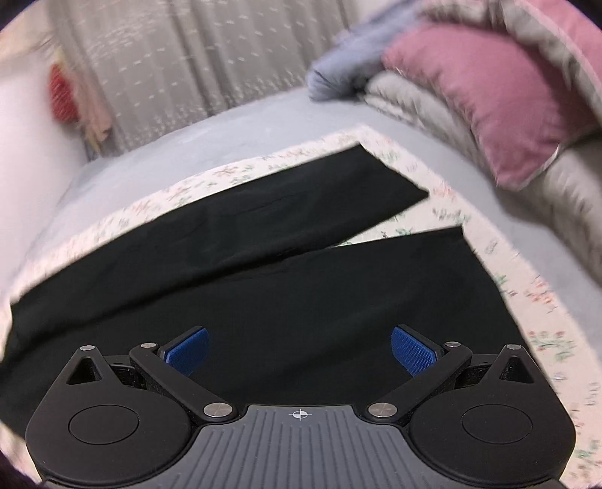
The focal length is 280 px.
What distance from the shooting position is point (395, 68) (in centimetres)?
54.3

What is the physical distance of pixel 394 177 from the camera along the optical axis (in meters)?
0.397

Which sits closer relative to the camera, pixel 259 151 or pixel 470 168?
pixel 470 168

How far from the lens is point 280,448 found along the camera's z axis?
45 mm

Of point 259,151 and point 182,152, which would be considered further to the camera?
point 182,152

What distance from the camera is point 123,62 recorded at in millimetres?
1494

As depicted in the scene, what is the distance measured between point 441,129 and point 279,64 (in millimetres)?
1970

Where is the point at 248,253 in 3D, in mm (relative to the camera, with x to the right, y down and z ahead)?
(-64, -10, 335)

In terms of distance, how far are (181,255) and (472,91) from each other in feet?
1.514

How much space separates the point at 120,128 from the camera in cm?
187.6

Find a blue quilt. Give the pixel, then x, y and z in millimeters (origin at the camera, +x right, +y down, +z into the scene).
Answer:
[339, 68], at (112, -586, 700)

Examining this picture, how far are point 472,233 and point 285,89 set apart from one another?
7.210 ft

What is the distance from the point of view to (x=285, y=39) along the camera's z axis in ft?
5.547

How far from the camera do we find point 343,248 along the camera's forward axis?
314 mm

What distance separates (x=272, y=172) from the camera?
0.512 meters

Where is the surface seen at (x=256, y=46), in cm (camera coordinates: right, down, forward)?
(-35.6, -167.9, 169.7)

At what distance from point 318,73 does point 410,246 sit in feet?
2.601

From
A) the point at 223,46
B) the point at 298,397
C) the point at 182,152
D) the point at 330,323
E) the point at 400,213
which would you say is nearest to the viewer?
the point at 298,397
